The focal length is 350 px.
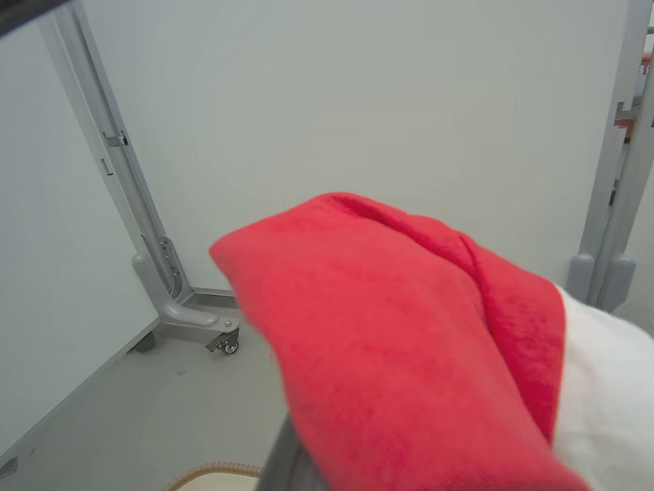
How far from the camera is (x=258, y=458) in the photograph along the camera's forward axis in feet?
1.95

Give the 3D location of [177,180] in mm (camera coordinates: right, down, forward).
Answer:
(-335, -147, 810)

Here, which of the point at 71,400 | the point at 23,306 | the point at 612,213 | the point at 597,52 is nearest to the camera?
the point at 597,52

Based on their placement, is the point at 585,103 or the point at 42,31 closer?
the point at 585,103

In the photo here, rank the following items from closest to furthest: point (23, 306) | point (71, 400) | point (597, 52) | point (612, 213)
point (597, 52)
point (612, 213)
point (23, 306)
point (71, 400)

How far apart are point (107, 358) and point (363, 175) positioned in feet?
2.13

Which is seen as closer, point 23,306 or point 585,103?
point 585,103

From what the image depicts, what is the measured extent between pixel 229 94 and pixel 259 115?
0.225 ft

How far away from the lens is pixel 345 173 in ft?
2.18

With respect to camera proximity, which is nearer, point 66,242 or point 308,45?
point 308,45

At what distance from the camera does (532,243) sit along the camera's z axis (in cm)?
59.9

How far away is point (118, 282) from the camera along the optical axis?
0.77 metres

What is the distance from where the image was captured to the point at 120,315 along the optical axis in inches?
30.39

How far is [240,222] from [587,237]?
2.322 ft

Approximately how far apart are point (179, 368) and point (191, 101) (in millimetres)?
582

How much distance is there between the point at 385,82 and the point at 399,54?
4.7cm

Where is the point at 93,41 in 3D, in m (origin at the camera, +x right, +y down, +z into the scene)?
(-0.464, -0.407, 0.707)

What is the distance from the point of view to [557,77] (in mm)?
472

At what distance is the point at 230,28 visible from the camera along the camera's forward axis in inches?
23.91

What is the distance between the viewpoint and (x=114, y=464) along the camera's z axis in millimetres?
630

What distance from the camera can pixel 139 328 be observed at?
0.82 metres

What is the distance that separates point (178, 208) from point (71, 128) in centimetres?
25.9

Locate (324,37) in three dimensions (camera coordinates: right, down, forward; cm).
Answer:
(-0.3, -34.3, 56.2)
